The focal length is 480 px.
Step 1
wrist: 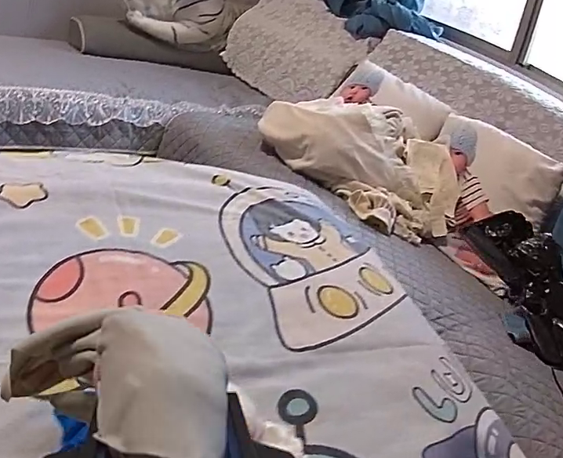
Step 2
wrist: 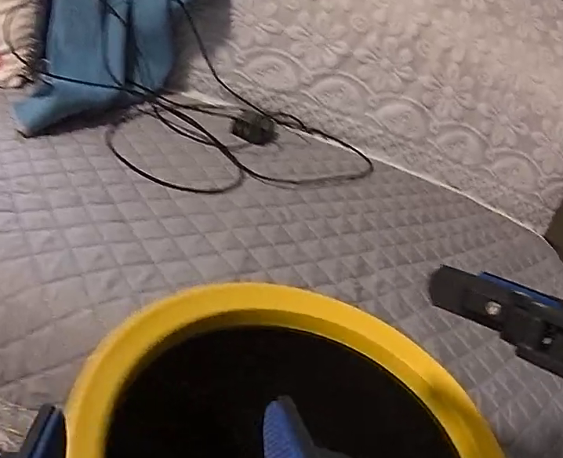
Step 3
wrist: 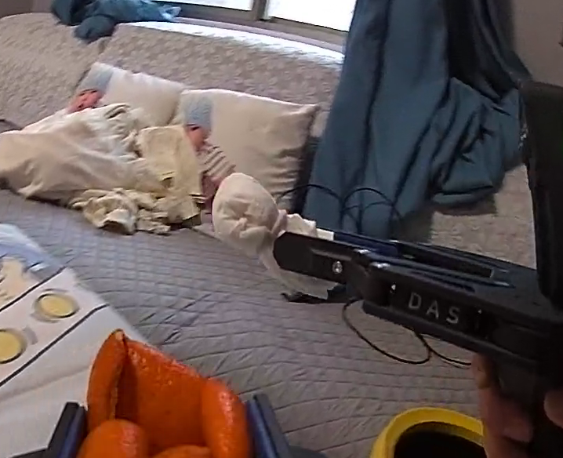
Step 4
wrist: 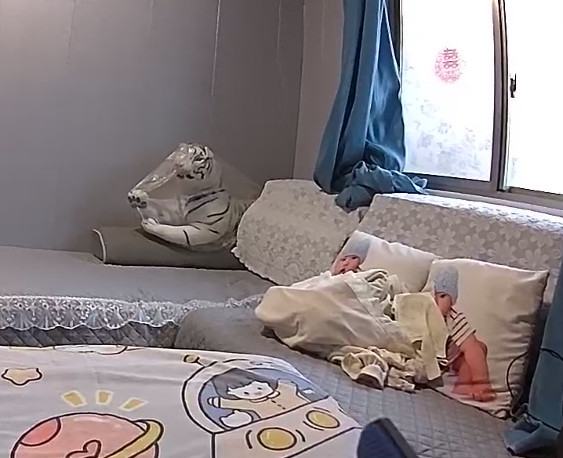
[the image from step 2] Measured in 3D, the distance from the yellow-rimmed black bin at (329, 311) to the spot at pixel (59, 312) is 22.2cm.
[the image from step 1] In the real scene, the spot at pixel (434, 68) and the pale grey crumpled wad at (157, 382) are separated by 165.1cm, point to point.
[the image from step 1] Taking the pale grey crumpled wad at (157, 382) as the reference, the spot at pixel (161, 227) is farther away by 38.9cm.
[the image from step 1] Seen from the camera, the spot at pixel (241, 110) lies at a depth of 159.1cm.
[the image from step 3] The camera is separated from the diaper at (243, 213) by 24.1cm.
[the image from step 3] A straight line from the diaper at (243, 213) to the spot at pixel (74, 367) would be 25.2cm long.
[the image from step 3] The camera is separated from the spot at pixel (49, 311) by 44.7cm.
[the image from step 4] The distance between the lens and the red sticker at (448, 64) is 213.9cm.
